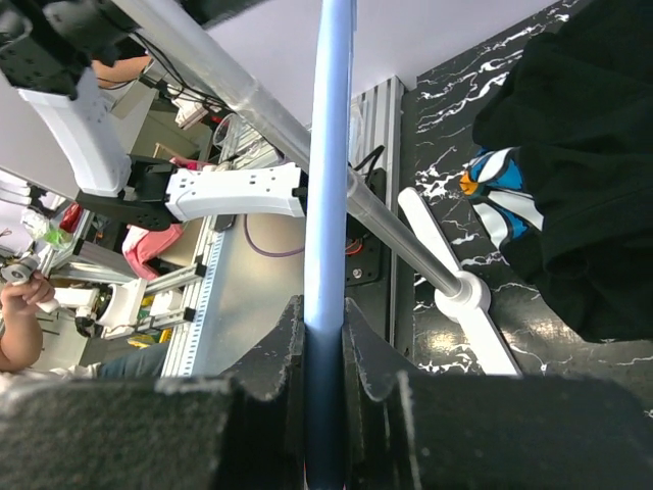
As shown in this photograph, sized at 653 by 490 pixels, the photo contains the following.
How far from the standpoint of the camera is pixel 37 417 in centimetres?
3.2

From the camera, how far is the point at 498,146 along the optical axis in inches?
17.89

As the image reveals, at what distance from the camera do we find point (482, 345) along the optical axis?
426 millimetres

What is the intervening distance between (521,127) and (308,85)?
498 millimetres

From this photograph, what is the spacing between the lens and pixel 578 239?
307mm

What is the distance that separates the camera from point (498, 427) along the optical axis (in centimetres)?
3.1

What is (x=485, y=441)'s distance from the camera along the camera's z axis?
3.1cm

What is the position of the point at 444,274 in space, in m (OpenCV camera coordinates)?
(0.118, 0.026, 0.416)

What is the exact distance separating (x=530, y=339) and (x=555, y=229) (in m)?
0.14

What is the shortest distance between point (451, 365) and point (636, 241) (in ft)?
0.78

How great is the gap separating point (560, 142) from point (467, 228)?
17.7 centimetres

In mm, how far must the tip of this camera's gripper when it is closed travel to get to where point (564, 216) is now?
254

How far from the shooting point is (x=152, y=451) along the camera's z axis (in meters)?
0.03

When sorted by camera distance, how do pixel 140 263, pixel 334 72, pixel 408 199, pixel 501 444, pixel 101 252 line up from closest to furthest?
pixel 501 444 → pixel 334 72 → pixel 408 199 → pixel 140 263 → pixel 101 252

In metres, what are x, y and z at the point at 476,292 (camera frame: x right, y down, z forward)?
(0.164, 0.048, 0.447)

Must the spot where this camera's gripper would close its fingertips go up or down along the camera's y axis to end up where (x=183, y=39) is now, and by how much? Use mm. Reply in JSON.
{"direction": "up", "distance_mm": 123}

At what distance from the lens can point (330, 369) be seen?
105 mm

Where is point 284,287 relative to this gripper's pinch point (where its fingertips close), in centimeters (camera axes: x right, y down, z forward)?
(-8.1, 4.8, 56.6)

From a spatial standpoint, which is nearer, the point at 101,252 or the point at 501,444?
the point at 501,444

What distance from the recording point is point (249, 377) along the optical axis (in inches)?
2.95

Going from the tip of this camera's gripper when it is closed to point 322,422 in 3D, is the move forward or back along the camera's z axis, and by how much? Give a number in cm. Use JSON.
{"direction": "back", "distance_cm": 4.9}

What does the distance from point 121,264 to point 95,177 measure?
1958 millimetres

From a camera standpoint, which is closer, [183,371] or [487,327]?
[487,327]

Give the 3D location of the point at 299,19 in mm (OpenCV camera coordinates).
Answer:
(-53, -389, 673)

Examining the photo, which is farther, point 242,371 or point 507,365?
point 507,365

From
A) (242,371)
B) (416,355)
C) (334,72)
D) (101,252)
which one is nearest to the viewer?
(242,371)

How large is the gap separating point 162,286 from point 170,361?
22.3 cm
